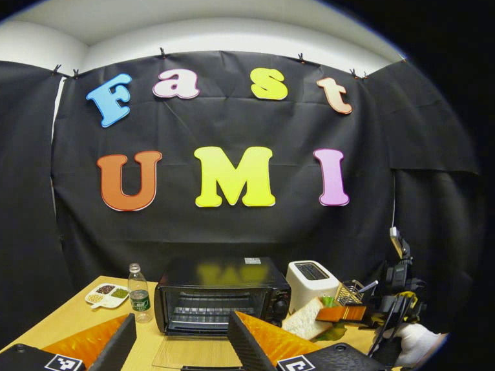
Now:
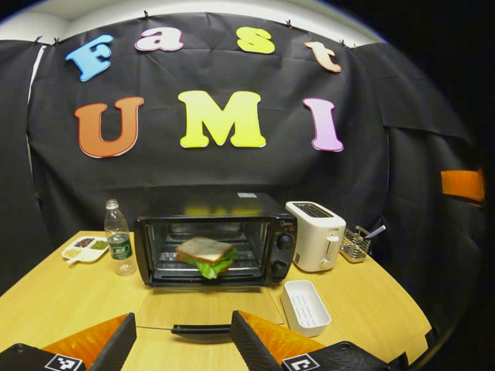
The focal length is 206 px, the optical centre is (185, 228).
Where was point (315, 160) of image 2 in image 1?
[321, 215]
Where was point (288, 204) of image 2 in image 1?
[290, 265]
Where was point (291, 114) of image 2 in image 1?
[301, 168]
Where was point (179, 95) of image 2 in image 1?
[195, 152]
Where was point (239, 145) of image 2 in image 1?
[250, 204]
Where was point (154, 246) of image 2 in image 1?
[169, 305]
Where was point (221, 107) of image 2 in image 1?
[234, 165]
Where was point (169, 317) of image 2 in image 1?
[179, 359]
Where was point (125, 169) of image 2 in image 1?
[144, 223]
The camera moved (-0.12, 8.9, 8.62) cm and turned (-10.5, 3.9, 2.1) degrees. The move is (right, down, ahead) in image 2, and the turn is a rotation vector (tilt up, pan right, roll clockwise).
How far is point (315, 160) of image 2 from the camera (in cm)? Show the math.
In image 1: (321, 215)
Lens distortion: too large to triangulate
Estimated depth: about 69.1 cm
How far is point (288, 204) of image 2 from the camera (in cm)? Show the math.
In image 1: (290, 265)
Lens distortion: too large to triangulate
Estimated depth: about 54.8 cm
